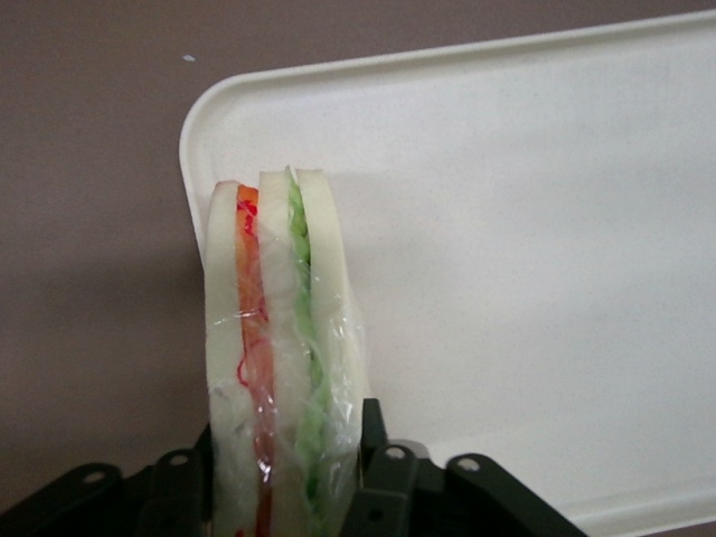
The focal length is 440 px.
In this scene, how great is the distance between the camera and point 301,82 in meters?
0.198

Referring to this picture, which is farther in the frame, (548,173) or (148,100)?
(548,173)

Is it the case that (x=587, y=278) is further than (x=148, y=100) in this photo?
Yes

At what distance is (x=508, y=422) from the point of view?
0.234 m

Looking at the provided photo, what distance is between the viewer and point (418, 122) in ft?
0.673

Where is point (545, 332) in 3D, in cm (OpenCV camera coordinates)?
(9.7, 3.1, 22.8)

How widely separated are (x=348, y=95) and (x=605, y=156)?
13.2 cm

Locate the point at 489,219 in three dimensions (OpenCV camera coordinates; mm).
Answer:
(64, -27, 216)

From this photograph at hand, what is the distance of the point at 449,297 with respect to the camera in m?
0.220

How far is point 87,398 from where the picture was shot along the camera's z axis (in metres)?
0.214

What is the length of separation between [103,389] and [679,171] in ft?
1.023

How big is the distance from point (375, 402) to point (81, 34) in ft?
0.653

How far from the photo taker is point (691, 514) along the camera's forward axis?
253 millimetres

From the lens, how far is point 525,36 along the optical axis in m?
0.205

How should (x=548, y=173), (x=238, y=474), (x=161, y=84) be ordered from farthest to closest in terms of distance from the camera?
(x=548, y=173) > (x=161, y=84) > (x=238, y=474)

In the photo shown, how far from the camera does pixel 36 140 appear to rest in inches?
7.59

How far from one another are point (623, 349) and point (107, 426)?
0.273 meters

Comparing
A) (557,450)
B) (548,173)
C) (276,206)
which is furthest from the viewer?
(557,450)

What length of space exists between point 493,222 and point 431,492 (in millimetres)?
144

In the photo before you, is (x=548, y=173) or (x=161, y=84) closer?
(x=161, y=84)

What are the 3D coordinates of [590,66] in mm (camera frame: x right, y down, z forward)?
(111, -101, 209)

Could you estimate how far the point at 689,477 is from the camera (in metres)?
0.250

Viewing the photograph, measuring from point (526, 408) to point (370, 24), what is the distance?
20.9 centimetres
